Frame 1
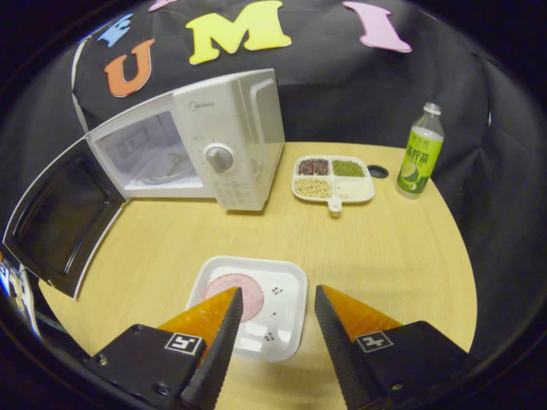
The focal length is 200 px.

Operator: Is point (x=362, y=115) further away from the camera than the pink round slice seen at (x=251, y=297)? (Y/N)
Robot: Y
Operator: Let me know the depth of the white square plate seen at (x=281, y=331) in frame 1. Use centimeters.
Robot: around 18.8 cm
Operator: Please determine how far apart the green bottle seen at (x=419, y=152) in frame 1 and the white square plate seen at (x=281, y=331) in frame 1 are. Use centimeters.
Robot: around 37.4 cm
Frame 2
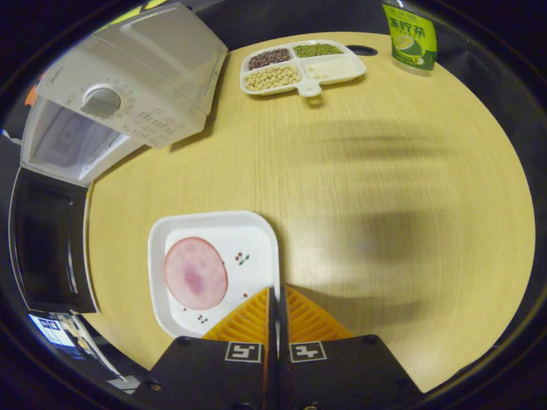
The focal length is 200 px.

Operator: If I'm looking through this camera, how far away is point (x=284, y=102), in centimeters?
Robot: around 18.9 cm
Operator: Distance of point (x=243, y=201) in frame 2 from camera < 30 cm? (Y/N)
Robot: Y
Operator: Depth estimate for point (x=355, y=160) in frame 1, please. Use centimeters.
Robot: around 42.3 cm
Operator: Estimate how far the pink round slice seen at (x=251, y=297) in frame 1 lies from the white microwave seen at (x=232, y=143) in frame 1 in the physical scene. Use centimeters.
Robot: around 23.3 cm
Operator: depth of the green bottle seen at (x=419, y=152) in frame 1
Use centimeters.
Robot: around 25.0 cm
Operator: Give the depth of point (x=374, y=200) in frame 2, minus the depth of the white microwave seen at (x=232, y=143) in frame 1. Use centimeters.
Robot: -10.2 cm
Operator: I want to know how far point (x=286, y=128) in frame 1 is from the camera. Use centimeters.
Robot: around 64.7 cm
